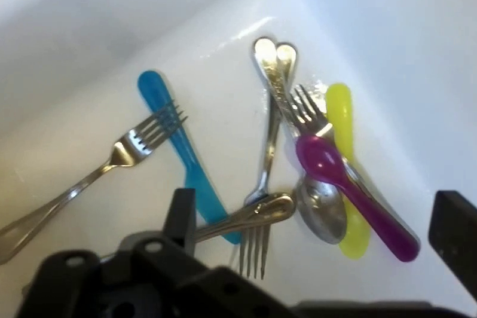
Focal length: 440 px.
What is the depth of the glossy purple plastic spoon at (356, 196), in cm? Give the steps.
Physical size ≈ 15.5 cm
Edge pixels: (298, 138), (416, 256)
Size in pixels = sqrt((416 - 298)^2 + (256 - 138)^2) = 167 px
Depth = focal length * physical size / size in pixels = 440 * 15.5 / 167 = 40.8 cm
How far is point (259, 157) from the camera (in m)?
0.402
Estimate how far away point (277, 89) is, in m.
0.399
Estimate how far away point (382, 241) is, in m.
0.405
